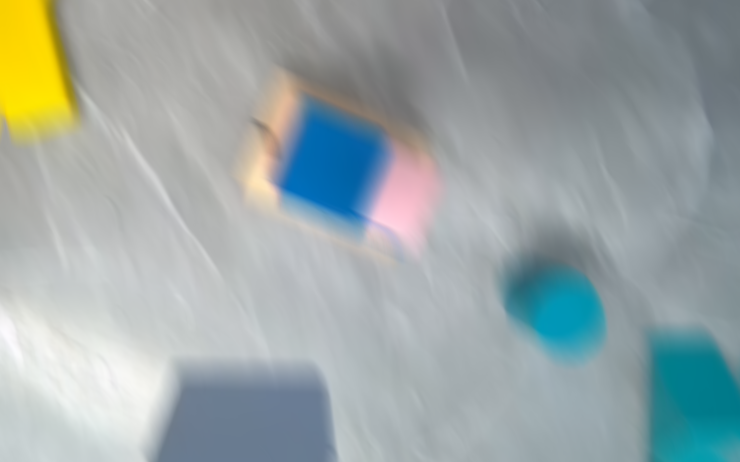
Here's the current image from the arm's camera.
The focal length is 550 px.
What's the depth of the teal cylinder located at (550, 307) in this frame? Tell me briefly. Somewhere near 0.260 m.
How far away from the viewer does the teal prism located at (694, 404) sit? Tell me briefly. Looks like 0.288 m.
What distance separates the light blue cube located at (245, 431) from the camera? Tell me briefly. Estimated at 0.095 m.
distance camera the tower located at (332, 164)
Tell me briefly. Roughly 0.176 m.
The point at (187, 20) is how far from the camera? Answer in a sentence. The camera is 0.243 m from the point at (187, 20).
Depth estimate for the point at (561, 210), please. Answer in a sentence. The camera is 0.289 m from the point at (561, 210).
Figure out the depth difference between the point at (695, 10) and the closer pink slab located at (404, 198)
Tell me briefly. 0.077 m behind.
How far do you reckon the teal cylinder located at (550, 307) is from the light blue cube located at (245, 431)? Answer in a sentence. I get 0.190 m.
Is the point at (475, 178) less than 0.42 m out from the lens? Yep
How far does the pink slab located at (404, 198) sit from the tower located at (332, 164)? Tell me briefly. Roughly 0.044 m.
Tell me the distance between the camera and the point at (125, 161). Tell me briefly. Approximately 0.245 m.
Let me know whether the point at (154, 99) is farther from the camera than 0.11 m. Yep
